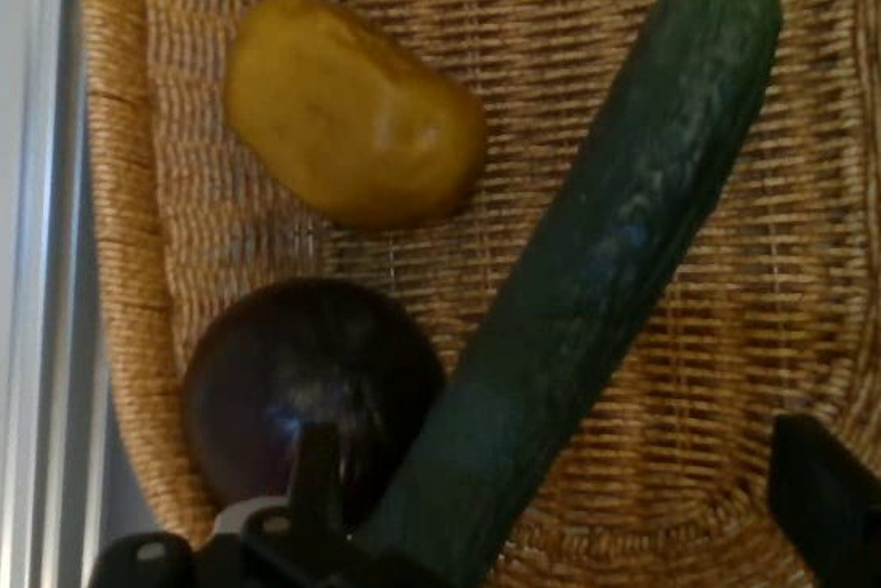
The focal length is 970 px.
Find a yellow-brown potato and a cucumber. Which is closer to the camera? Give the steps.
Yellow-brown potato: at (354, 128), depth ~ 29.3 cm
Cucumber: at (609, 265), depth ~ 25.0 cm
Depths: 25.0 < 29.3
Closer: cucumber
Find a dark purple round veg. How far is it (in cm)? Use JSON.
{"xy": [313, 394], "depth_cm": 27.1}
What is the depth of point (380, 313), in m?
0.290
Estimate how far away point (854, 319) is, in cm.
27.6
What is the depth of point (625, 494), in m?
0.304
